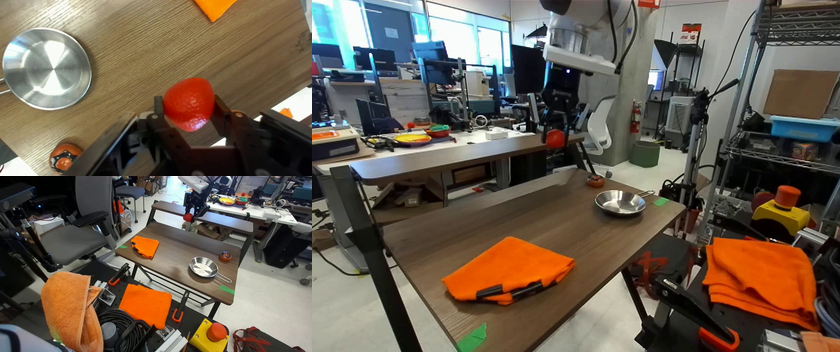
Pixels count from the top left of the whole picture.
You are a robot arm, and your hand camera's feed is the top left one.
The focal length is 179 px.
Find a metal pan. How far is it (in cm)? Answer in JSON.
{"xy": [52, 69], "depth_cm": 32.5}
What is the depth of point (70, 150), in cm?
33.9
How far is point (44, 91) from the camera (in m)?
0.330
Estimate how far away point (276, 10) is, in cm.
36.4
